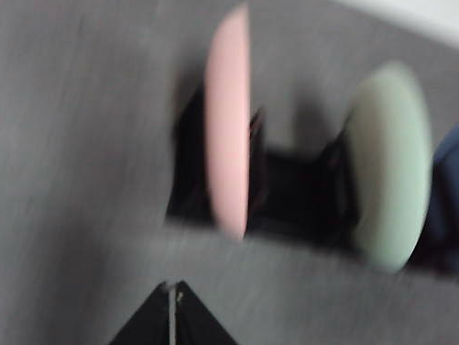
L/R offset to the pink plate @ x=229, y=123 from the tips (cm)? right: 3.8 cm
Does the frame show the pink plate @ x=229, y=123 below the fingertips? no
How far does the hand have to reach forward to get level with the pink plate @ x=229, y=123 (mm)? approx. 178 mm
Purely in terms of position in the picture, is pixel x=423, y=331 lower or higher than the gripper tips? lower
